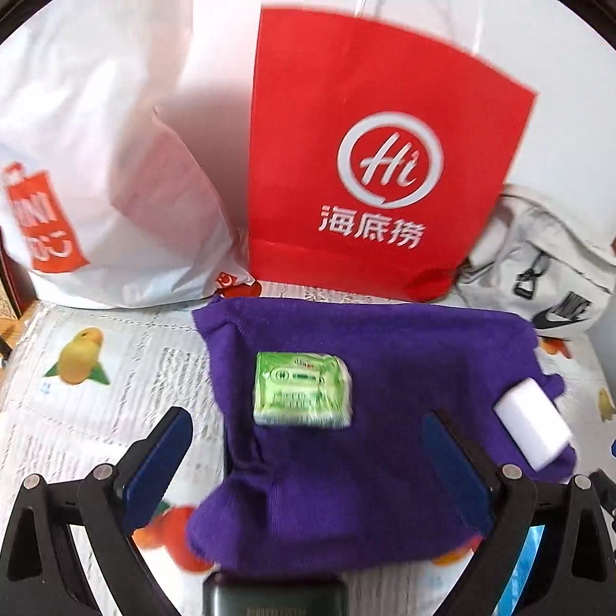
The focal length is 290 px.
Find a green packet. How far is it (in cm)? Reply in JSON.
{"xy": [297, 388], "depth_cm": 21.1}
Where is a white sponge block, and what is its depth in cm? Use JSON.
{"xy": [526, 411], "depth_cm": 21.0}
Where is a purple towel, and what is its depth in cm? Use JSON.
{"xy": [307, 501], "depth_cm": 18.2}
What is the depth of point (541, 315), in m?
0.29
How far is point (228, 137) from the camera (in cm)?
27.0
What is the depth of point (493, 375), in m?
0.27
